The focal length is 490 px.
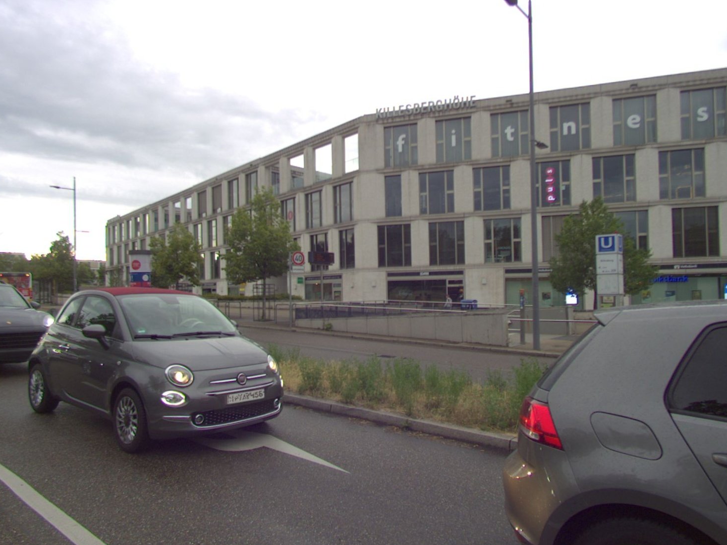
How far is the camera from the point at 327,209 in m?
44.1

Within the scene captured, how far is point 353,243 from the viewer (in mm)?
41710

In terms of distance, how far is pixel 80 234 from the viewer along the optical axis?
39248 mm

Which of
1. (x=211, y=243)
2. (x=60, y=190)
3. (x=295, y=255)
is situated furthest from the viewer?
(x=211, y=243)

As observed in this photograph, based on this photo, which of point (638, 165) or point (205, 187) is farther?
point (205, 187)

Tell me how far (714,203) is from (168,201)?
64.5 m

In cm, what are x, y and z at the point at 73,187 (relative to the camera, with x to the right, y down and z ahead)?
(-2319, -662, 3881)

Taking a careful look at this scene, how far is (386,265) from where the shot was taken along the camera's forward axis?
40.5m

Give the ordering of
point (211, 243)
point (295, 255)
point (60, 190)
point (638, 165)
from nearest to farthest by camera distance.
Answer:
point (295, 255) < point (638, 165) < point (60, 190) < point (211, 243)

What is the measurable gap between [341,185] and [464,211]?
10929 millimetres

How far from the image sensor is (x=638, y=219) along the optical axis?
35.8 meters

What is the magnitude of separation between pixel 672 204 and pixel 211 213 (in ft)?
159

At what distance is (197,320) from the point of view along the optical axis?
5796 mm

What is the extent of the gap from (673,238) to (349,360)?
104 feet

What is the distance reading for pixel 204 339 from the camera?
4.98 meters

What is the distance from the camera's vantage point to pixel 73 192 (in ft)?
127

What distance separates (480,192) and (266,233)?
67.0 ft

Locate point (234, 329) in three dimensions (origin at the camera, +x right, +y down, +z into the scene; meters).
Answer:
(-1.49, 0.64, 5.65)

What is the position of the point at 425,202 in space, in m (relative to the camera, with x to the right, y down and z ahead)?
(4.98, -5.40, 39.89)

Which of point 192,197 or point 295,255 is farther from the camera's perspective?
point 192,197

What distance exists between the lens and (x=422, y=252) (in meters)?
39.4

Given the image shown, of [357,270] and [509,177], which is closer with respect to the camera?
[509,177]

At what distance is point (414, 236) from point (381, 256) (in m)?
4.37
